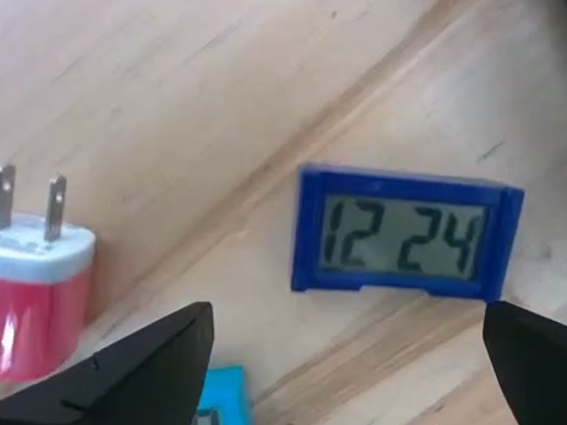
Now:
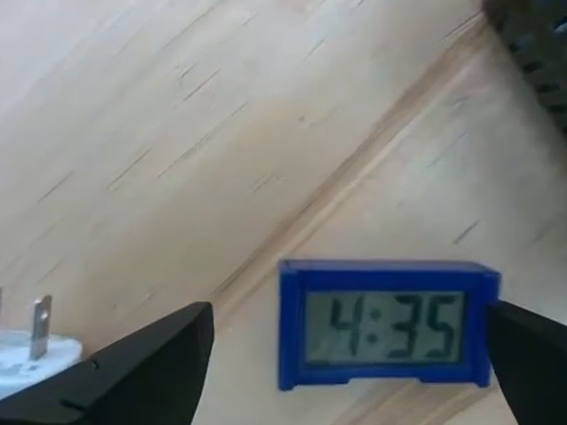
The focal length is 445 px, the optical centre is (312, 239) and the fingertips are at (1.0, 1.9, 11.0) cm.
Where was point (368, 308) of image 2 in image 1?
[387, 218]
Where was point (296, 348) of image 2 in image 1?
[311, 251]
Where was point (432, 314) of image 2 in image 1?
[449, 229]
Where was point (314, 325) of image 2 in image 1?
[331, 229]
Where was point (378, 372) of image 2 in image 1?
[391, 282]
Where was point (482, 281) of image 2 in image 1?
[504, 199]
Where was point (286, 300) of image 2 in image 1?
[305, 203]
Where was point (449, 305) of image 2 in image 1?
[469, 221]
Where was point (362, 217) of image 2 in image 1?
[387, 126]
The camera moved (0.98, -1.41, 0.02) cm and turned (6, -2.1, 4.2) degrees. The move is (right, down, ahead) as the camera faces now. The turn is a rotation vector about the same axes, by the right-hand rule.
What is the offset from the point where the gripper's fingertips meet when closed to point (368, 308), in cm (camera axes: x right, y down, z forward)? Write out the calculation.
In image 1: (387, 218)
Lens distortion: small
With the camera's turn undone = (387, 218) rotated by (-6, 2.1, -4.2) degrees = (404, 259)
Shift in y = 259 - 308 = -49 px
Pixels from centre = 259 - 239 = 20 px
Depth = (focal length * move down - pixels from centre * move ahead) / shift = (445 * (-1.41) - 20 * 0.02) / (-49) = (-627.45 - 0.4) / (-49) = -627.85 / (-49) = 12.8 cm
Right of the camera = (x - centre x) * depth / focal length = (368 - 312) * 12.8 / 445 = 1.6 cm
Down from the camera = (y - centre y) * depth / focal length = (308 - 239) * 12.8 / 445 = 2.0 cm
Offset = (right, down, depth) - fingertips = (1.6, 2.0, 12.8) - (1.0, 1.9, 11.0) = (0.6, 0.1, 1.8) cm
Would the fingertips close on that exact spot? no
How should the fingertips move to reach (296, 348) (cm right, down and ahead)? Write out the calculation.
In image 1: (311, 251)
Lens distortion: small
With the camera's turn undone = (311, 251) rotated by (-6, 2.1, -4.2) degrees = (330, 297)
Shift in y = 297 - 348 = -51 px
Pixels from centre = 297 - 239 = 58 px
Depth = (focal length * move down - pixels from centre * move ahead) / shift = (445 * (-1.41) - 58 * 0.02) / (-51) = (-627.45 - 1.16) / (-51) = -628.61 / (-51) = 12.3 cm
Right of the camera = (x - centre x) * depth / focal length = (296 - 312) * 12.3 / 445 = -0.4 cm
Down from the camera = (y - centre y) * depth / focal length = (348 - 239) * 12.3 / 445 = 3.0 cm
Offset = (right, down, depth) - fingertips = (-0.4, 3.0, 12.3) - (1.0, 1.9, 11.0) = (-1.4, 1.1, 1.3) cm
Would the fingertips close on that exact spot? maybe
